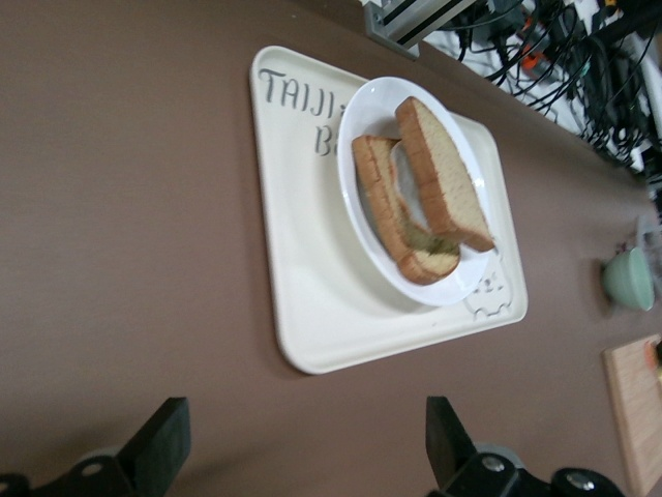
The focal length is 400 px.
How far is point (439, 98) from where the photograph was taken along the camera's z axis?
500 mm

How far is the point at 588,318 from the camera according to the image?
67.9 centimetres

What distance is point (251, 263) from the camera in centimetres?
28.4

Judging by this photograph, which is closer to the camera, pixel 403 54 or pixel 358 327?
pixel 358 327

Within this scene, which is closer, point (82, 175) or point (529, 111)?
point (82, 175)

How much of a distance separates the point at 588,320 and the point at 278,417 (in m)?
0.62

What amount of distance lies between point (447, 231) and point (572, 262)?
0.51 metres

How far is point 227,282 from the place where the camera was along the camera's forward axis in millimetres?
269

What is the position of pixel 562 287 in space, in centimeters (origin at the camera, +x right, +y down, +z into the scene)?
(36.2, 5.5, 63.3)

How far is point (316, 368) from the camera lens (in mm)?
295

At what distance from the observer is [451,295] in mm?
401

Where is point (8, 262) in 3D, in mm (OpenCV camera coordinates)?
(-161, 5, 197)

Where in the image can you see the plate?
[358, 197]

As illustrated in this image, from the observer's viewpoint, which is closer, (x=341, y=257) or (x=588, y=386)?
(x=341, y=257)

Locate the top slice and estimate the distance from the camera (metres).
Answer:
(448,172), 0.334 metres

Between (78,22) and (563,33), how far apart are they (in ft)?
2.71

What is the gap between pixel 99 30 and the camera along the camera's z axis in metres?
0.25

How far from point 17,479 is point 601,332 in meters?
0.83

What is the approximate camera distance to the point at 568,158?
2.548 feet
